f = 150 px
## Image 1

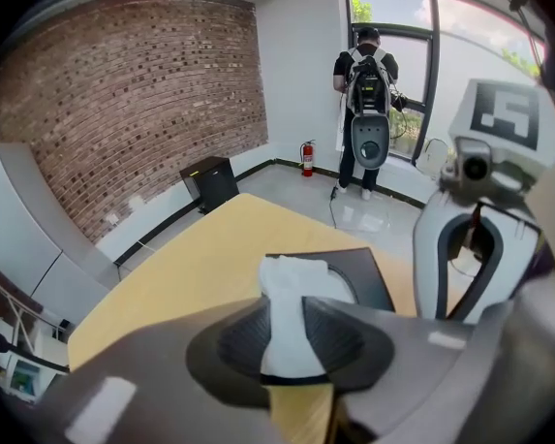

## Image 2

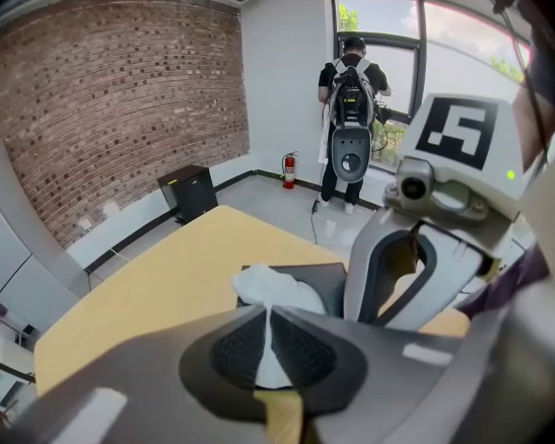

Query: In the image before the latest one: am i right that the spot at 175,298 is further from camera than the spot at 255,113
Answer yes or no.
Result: No
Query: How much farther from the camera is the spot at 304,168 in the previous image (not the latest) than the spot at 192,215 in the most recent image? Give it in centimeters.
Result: 48 cm
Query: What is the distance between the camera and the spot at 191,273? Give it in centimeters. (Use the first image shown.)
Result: 22 cm
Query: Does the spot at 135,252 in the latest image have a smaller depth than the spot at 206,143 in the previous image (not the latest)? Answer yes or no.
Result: Yes
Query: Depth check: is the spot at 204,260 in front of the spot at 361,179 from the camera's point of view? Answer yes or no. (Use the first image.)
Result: Yes
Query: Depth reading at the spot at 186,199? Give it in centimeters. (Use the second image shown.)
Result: 125 cm
